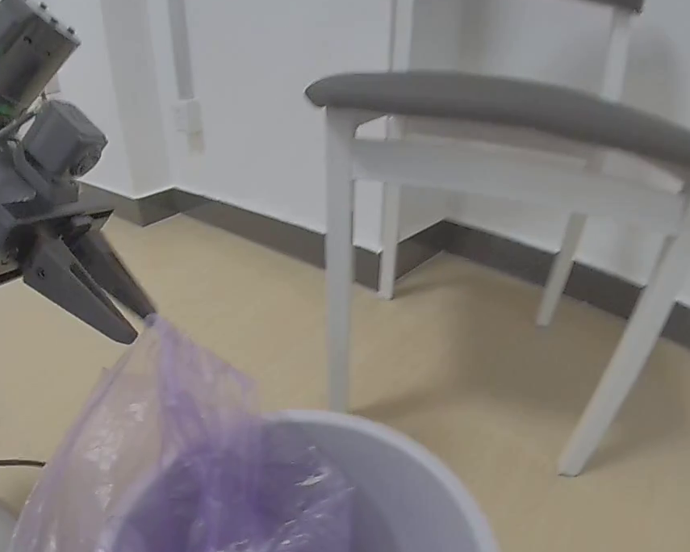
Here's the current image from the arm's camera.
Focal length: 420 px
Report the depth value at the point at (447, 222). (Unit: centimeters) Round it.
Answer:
105 centimeters
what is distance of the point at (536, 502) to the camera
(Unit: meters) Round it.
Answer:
0.46 meters
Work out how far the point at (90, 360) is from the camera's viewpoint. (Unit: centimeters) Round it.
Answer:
68 centimeters
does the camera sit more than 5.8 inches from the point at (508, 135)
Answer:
yes
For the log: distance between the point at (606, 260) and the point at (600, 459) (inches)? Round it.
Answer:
19 inches
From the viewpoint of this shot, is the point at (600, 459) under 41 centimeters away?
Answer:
no
